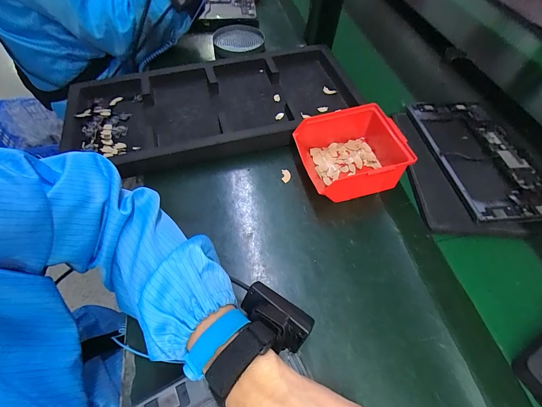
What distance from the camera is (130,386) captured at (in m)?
0.273

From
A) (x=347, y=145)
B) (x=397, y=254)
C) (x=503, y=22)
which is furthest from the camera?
(x=503, y=22)

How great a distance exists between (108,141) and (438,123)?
1.835 feet

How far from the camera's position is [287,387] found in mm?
213

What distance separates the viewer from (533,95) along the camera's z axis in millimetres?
773

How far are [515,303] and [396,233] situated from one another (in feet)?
0.500

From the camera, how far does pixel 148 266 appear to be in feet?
0.843

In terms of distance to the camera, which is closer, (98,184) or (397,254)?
(98,184)

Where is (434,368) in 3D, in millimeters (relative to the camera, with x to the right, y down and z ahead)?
(171, 172, 285)

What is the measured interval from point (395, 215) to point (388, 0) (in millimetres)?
794

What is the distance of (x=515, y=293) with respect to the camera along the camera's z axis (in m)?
0.333

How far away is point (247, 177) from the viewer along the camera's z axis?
1.396 feet

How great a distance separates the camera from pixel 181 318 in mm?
233

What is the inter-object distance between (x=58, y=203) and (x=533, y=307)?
516 millimetres

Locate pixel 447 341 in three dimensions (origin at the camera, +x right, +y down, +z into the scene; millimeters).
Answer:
(193, 151, 299)

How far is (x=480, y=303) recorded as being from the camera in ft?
1.083

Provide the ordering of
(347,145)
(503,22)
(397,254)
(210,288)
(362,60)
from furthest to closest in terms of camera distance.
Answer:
(503,22), (362,60), (347,145), (397,254), (210,288)

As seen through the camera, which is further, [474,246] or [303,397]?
[474,246]

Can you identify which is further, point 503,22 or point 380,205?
point 503,22

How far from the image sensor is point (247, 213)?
38.7cm

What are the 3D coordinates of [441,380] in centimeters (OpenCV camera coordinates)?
(17.5, 18.1, 28.0)

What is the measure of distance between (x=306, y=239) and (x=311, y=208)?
0.054 meters

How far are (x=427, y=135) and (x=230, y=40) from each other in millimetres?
471
